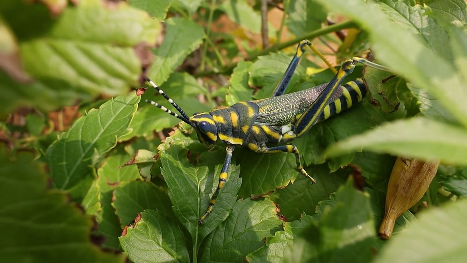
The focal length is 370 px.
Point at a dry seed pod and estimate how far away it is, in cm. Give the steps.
Position in the image: (405, 189)
Endpoints: (379, 234), (422, 161)
Span in pixels = sqrt((422 - 379)^2 + (234 - 161)^2) = 85 px
Physical span ≈ 1.9 cm
Depth = focal length * physical span / span in pixels = 370 * 1.9 / 85 = 8.3 cm
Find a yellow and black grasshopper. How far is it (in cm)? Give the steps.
Position in the image: (271, 117)
Endpoints: (201, 141), (380, 66)
Span in pixels = sqrt((380 - 201)^2 + (141 - 66)^2) = 194 px
Physical span ≈ 5.3 cm
Depth = focal length * physical span / span in pixels = 370 * 5.3 / 194 = 10.1 cm
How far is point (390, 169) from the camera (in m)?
0.092
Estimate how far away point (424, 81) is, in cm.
4.8
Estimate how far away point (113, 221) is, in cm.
9.9
